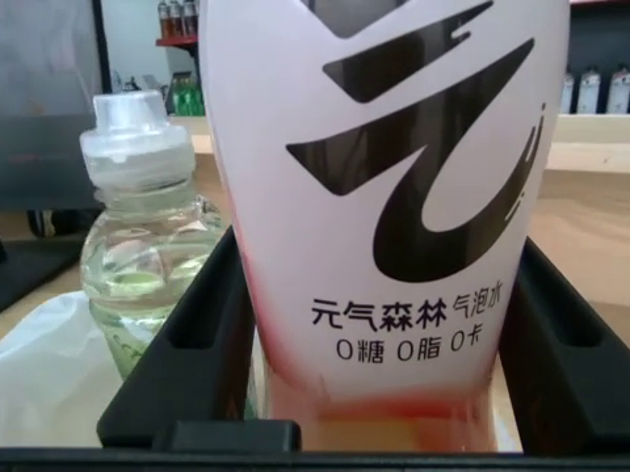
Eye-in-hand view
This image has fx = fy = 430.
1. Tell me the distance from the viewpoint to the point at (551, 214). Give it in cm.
40.4 cm.
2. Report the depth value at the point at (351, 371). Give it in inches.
3.2 in.
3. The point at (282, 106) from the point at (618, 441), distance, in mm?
69 mm.
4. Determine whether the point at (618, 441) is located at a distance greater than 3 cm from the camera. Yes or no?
Yes.
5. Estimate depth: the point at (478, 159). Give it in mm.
62 mm.
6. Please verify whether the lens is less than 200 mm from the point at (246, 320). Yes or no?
Yes.
